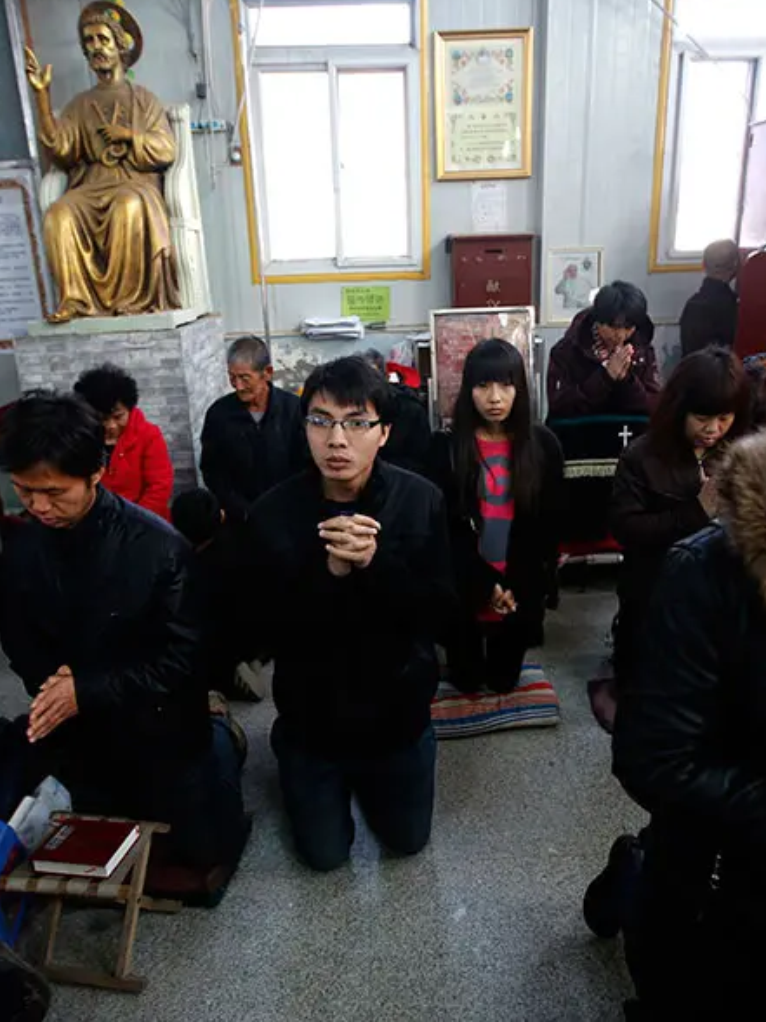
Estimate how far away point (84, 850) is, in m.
1.951
